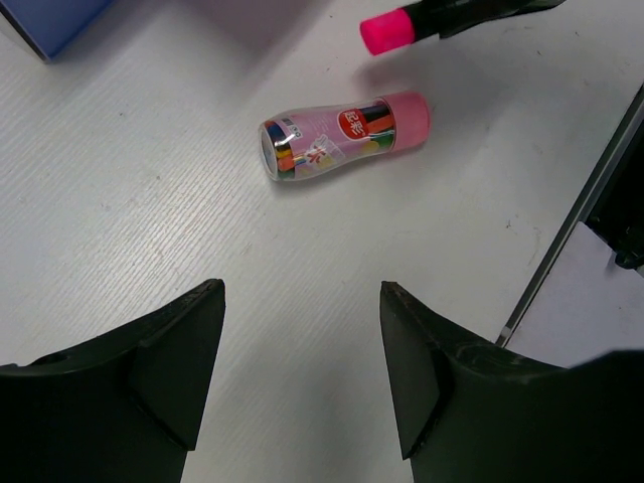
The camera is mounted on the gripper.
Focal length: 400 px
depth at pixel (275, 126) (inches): 10.5
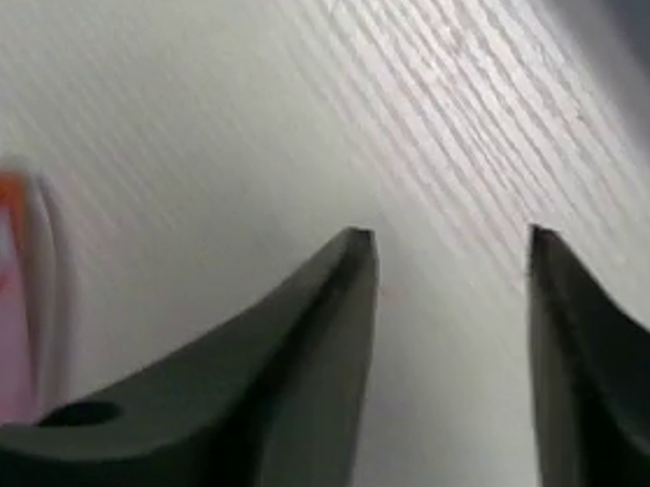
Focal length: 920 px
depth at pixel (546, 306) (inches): 4.5
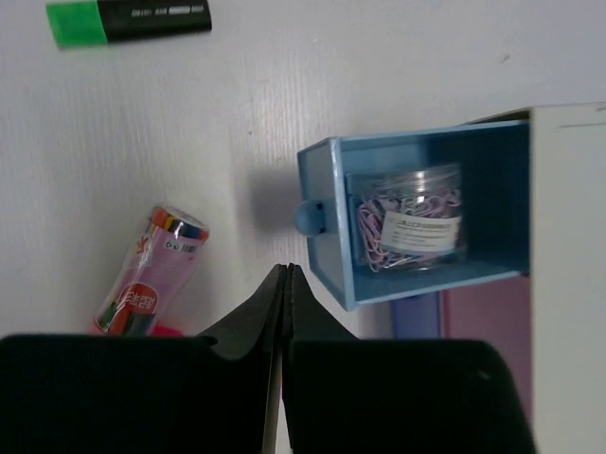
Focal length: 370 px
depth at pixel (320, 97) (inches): 11.8
